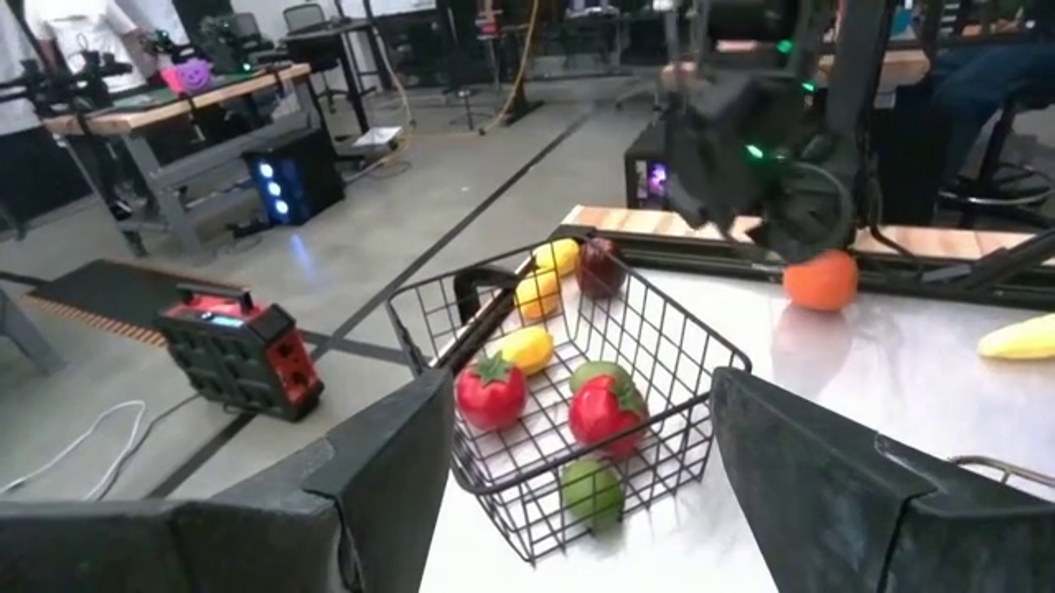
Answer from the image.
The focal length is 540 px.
Counting items across the picture from one side, which side, right or left, should you count from for the computer tower at 290,163 to be counted after the round green pebbled fruit at 590,493?
Right.
To get the computer tower at 290,163 out of the picture by the shortest sideways route, do I slide it right or left?
Left.
If a point cloud filter discards everything nearer than a cutoff distance, which of the round green pebbled fruit at 590,493 or the computer tower at 290,163 could survive while the other is cut?
The computer tower.
